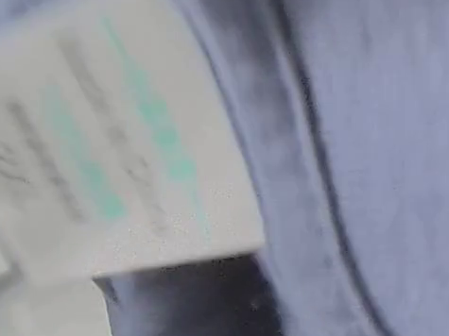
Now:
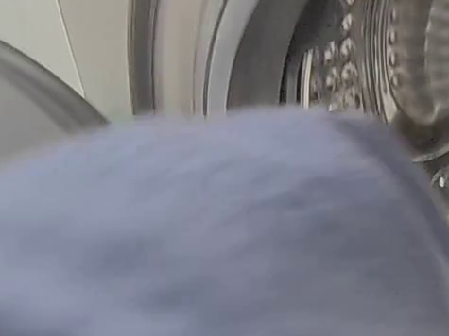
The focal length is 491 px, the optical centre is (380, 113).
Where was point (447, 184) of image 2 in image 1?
out of view
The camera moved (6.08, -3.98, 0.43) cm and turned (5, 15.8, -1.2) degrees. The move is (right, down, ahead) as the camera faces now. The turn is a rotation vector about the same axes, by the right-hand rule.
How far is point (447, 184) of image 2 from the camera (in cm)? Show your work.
Match in image 1: out of view, so can't triangulate
Estimated depth ≈ 55.5 cm
